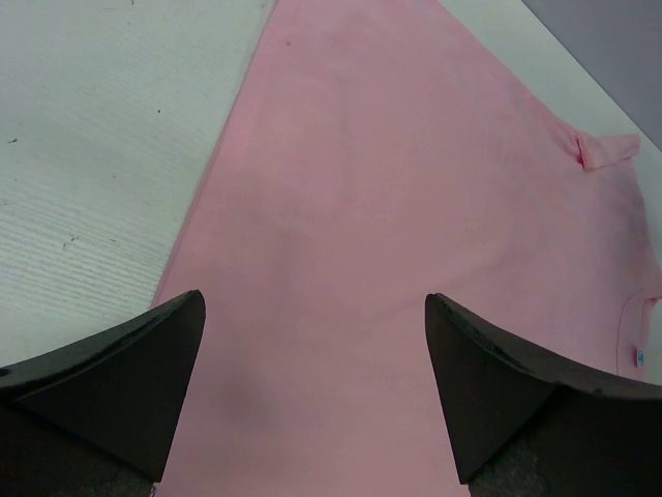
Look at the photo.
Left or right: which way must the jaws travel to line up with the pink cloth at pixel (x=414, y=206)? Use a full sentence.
Compared with the jaws, the pink cloth at pixel (x=414, y=206) is off to the right.
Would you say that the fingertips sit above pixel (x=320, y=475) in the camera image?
Yes.
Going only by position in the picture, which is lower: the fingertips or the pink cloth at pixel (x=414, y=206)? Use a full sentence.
The fingertips are lower in the picture.
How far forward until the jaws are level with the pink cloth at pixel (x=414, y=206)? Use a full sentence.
Along the tool axis, the pink cloth at pixel (x=414, y=206) sits beyond the tool tip by 16.4 cm.
